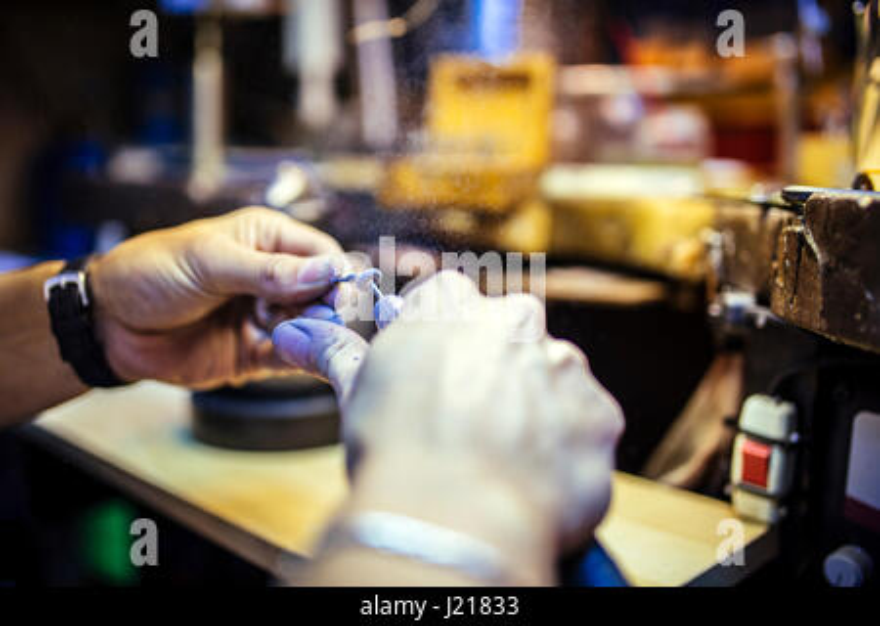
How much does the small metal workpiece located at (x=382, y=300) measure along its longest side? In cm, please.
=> Around 2.2 centimetres long.
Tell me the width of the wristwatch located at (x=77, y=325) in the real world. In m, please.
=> That'd be about 0.021 metres.
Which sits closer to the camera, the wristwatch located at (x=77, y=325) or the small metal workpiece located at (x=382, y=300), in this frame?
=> The closer one is the small metal workpiece.
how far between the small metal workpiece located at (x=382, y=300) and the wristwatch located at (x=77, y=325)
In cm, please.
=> Best guess: 21.0 centimetres.
